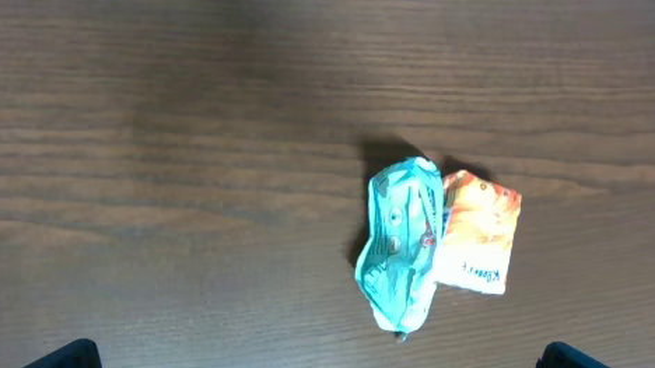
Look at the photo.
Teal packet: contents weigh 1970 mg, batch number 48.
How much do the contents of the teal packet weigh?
The contents of the teal packet weigh 1970 mg.

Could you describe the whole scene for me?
Two small packets lie side by side, right of centre, seen from above. One is crumpled and teal, and the other is orange and white with some printing on it. Dark tips poke in at the two bottom corners, and the rest of the view is bare.

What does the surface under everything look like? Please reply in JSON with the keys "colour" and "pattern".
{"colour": "dark brown", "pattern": "wood grain"}

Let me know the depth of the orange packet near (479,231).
299 mm

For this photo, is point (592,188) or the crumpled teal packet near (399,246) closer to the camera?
the crumpled teal packet near (399,246)

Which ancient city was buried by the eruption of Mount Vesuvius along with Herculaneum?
Pompeii was buried along with Herculaneum when Mount Vesuvius erupted in AD 79.

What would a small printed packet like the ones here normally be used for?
It is normally used to hold and protect a small portion of a product until someone opens it.

